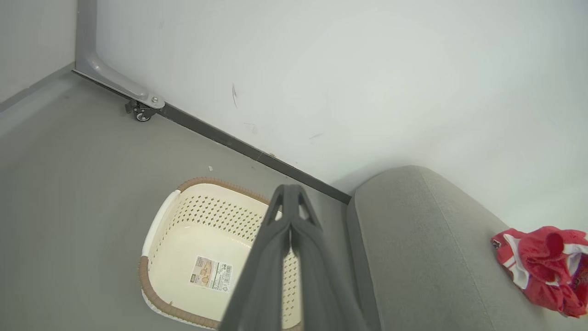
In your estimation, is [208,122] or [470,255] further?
[208,122]

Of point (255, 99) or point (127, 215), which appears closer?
point (127, 215)

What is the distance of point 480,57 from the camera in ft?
1.592

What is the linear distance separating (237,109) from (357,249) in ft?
1.722

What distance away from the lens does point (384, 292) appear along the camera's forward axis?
1.691 ft

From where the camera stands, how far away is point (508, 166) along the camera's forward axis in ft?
2.353

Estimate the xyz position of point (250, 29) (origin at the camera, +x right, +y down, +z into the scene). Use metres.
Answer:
(-0.090, -0.273, 0.469)

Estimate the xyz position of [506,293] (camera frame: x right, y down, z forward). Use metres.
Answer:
(0.410, 0.259, 0.408)

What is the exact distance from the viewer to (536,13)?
41.4 cm

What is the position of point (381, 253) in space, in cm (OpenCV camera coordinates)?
(22.1, 24.0, 56.6)

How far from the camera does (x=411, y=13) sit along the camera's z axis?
17.17 inches

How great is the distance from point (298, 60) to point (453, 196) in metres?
0.516

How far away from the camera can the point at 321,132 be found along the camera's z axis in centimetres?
65.4

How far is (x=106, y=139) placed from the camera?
47.9cm

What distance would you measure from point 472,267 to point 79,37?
907mm

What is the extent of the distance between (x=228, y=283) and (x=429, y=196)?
507 mm

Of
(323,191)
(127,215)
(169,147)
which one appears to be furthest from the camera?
(323,191)

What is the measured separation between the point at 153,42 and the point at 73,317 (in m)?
0.523

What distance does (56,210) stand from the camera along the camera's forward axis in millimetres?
359

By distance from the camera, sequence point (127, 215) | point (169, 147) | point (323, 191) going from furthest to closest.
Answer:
point (323, 191) > point (169, 147) > point (127, 215)

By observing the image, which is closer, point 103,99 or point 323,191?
point 103,99

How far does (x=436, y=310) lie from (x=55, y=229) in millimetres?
687

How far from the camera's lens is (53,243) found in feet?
1.096
